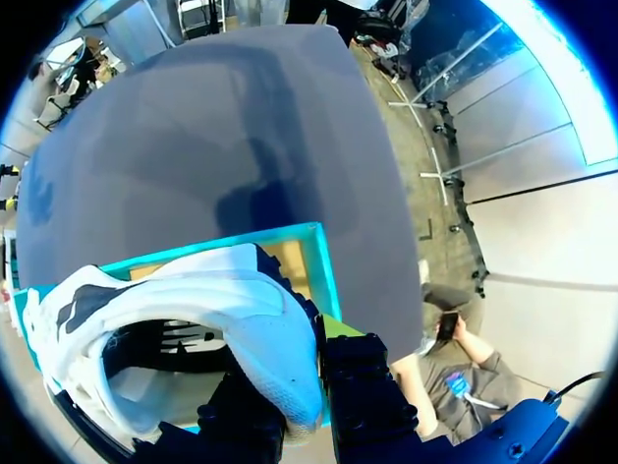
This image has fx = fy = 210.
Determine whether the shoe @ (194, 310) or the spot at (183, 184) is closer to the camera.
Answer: That would be the shoe @ (194, 310).
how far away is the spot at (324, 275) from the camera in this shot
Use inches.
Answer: It's about 9.0 in away.
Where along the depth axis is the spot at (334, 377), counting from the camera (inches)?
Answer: Close to 2.6 in.
